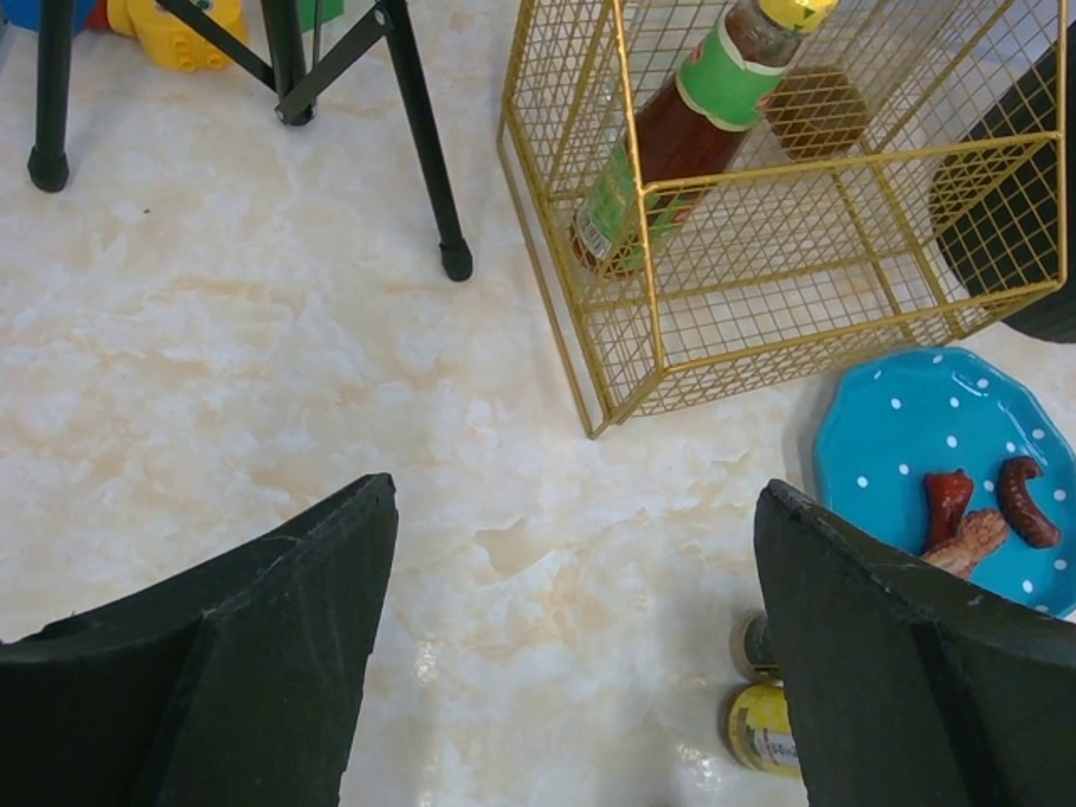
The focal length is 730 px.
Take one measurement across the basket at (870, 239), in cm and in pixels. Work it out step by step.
Real span ≈ 33.8 cm
Edges: (520, 218), (1061, 218)
Span in the image = 1061 - 520 = 541 px
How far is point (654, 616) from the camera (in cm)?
40.7
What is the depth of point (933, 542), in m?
0.44
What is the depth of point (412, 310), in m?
0.43
